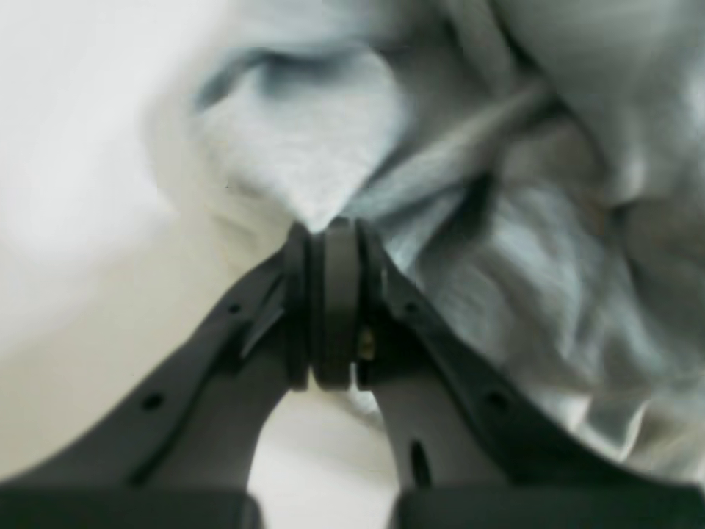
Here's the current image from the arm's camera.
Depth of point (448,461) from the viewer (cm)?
About 6.6 cm

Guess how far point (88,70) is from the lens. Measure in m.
About 0.135 m

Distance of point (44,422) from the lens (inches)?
About 4.9 in

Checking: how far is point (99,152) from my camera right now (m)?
About 0.133 m

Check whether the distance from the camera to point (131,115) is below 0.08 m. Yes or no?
No

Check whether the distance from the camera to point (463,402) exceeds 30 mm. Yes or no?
Yes

